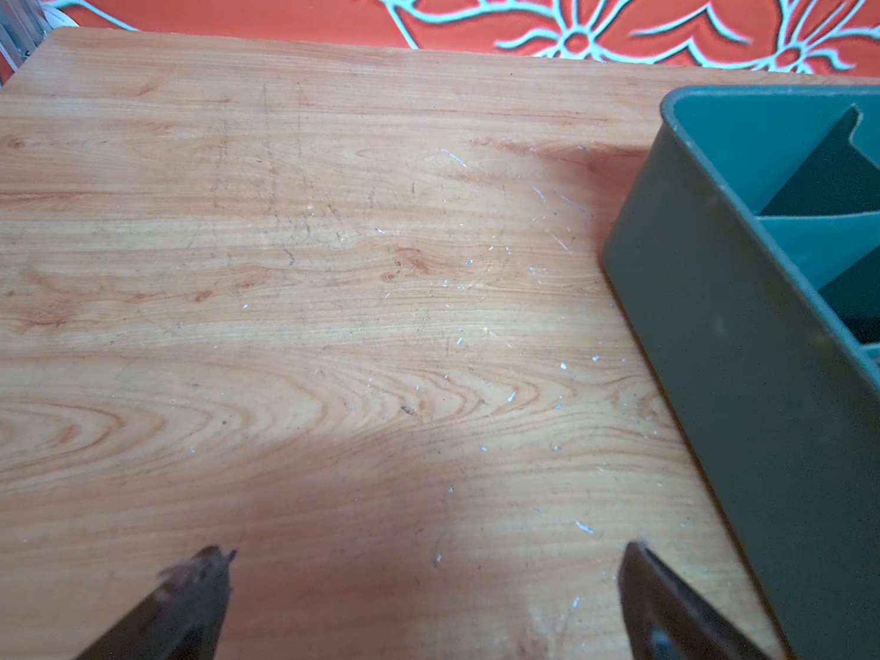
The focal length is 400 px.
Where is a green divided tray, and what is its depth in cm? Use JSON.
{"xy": [850, 537], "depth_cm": 12.4}
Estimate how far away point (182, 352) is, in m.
0.188
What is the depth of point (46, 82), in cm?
29.2
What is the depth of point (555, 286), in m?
0.228
